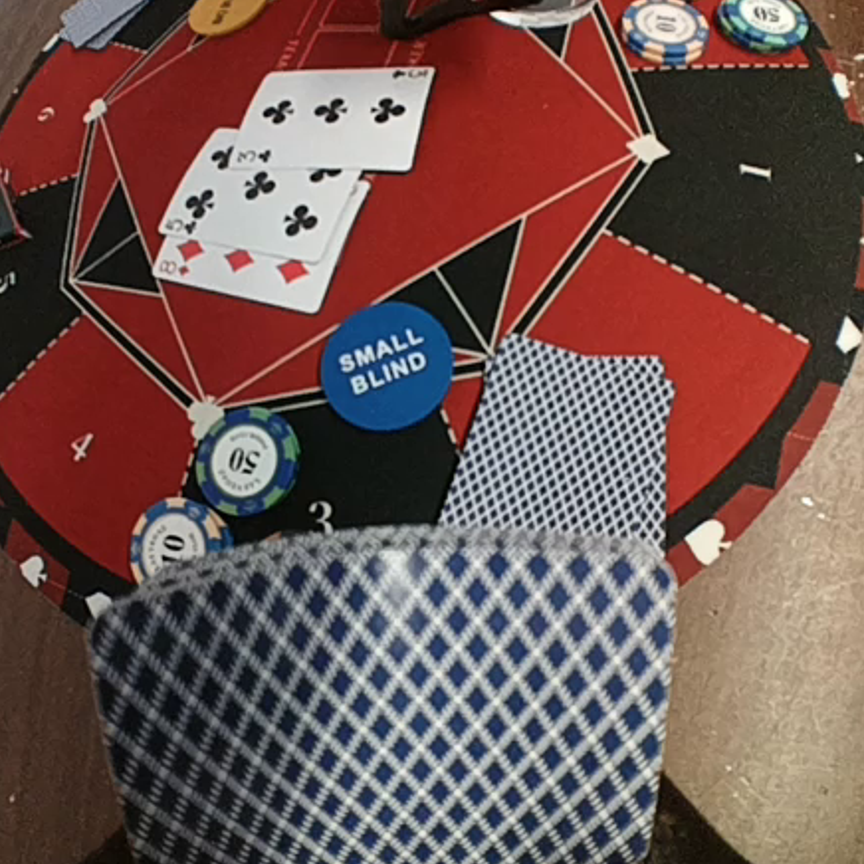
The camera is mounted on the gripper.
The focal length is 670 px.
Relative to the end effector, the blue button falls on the left.
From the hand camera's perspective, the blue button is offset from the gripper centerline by 0.8 centimeters up.
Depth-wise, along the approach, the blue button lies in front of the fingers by 16.3 centimeters.
